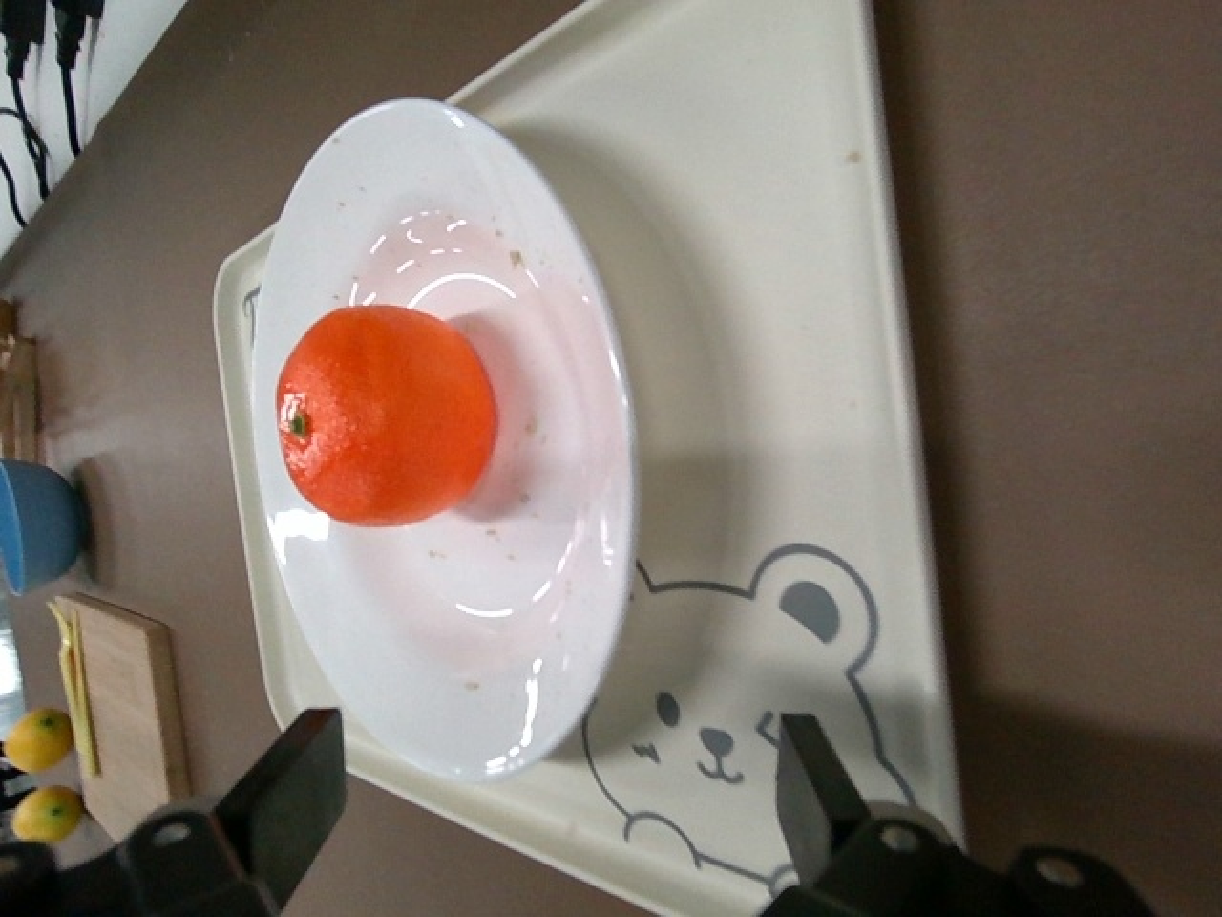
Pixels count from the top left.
**Question:** The orange at <384, 392>: how wide?
**Answer:** About 2.6 inches

**Question:** Looking at this photo, is the cutting board at <125, 648> or the white plate at <461, 629> farther from where the picture was taken?
**Answer:** The cutting board

**Question:** Could you tell me how far apart the cream bear tray at <701, 132> and the orange at <384, 392> really are?
**Answer:** About 4.4 inches

